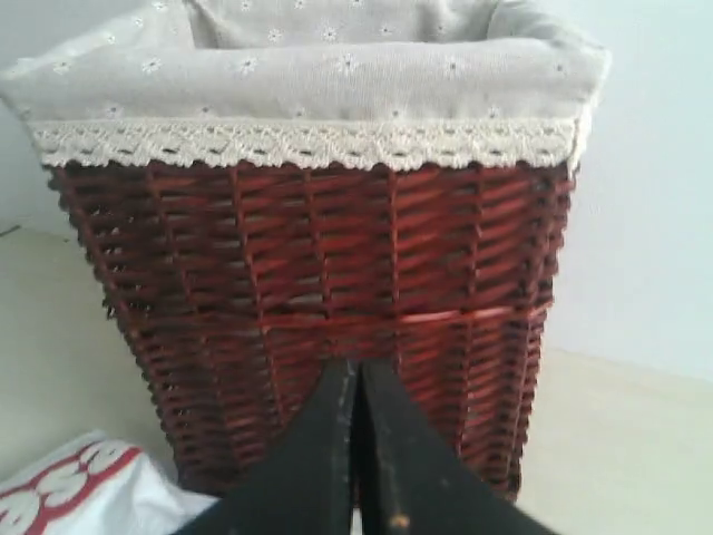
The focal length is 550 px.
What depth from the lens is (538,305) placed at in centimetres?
34.5

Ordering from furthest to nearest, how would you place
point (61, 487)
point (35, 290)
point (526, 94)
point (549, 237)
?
point (35, 290), point (61, 487), point (549, 237), point (526, 94)

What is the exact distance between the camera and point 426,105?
0.863 feet

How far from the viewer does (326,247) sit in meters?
0.317

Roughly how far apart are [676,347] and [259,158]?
46.8cm

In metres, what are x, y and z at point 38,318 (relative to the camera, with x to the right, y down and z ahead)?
(-0.404, 0.094, 0.708)

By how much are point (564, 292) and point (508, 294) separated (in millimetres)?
257

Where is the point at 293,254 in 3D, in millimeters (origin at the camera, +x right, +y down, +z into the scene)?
(-35, 6, 319)

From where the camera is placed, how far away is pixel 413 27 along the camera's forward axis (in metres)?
0.453

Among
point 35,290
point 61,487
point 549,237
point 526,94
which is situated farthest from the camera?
point 35,290

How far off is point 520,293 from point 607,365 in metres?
0.316

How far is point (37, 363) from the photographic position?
63.1 cm

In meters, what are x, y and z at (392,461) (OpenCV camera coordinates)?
(0.005, 0.030, 0.077)

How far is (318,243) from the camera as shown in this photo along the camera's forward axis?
31.5 cm

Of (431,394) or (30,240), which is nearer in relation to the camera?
(431,394)

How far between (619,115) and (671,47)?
60mm

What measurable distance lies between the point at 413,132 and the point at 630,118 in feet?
0.868

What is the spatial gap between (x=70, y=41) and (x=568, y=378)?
526 mm

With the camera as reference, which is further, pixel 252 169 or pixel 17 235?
pixel 17 235

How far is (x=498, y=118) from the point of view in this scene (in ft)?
0.877

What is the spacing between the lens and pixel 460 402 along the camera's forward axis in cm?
38.2

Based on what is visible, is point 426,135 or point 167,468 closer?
point 426,135

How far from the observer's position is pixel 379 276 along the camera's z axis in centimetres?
32.7
